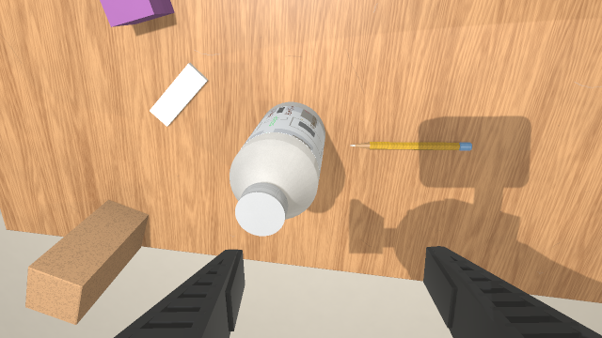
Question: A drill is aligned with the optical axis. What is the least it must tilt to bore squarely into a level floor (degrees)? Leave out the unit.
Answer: 25

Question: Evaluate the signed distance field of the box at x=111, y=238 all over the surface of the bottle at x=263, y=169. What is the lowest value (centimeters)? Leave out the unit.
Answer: 15.4

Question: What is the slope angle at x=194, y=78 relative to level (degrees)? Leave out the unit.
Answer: 1

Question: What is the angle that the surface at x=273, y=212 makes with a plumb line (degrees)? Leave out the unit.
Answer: 90

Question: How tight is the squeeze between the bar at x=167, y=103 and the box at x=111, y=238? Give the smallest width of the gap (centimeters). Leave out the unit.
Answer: 10.9

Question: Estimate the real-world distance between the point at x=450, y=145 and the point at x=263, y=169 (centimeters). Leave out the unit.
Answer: 18.7

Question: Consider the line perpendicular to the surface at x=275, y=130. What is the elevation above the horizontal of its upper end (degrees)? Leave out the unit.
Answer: 0

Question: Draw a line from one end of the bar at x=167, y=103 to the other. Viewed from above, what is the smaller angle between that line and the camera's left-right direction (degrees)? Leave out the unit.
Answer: 45

